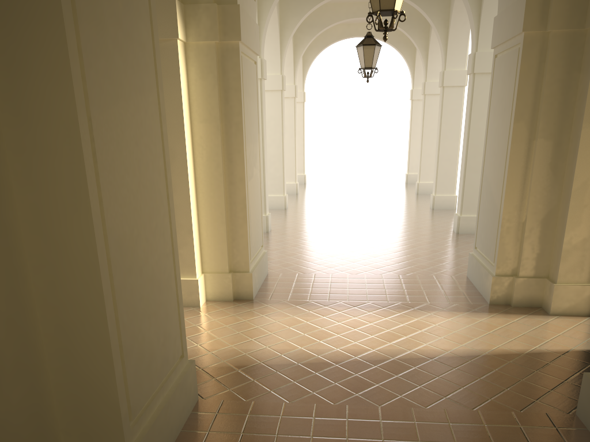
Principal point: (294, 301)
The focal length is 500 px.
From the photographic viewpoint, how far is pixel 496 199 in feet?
24.0

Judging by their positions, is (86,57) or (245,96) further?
(245,96)

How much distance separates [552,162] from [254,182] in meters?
4.22

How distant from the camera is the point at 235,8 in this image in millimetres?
6470

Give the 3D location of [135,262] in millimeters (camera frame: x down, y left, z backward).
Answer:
(-269, 1109, -3499)

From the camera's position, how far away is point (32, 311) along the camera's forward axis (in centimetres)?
309

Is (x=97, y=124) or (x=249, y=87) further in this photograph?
(x=249, y=87)

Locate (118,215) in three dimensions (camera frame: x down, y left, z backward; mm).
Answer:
(-550, 1130, -3229)

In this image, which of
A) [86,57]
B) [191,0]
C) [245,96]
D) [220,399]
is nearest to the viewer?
[86,57]

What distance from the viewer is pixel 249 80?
7336 mm

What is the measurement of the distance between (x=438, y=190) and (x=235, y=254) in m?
10.1

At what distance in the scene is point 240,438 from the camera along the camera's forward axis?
4282mm

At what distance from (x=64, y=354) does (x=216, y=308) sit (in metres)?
4.17

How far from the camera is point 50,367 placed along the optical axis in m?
3.26

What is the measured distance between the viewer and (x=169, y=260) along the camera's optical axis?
13.7ft

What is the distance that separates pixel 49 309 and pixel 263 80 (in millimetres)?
10063

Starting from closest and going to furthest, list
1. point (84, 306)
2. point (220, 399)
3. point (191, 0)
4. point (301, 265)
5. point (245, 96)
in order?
point (84, 306)
point (220, 399)
point (191, 0)
point (245, 96)
point (301, 265)

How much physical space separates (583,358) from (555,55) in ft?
12.2

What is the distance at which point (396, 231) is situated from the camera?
12582 mm

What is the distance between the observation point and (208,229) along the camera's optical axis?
7.40 m

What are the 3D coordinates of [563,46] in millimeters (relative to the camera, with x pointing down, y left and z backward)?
(-3132, -3297, -6189)

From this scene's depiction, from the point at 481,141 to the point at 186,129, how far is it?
24.8 feet
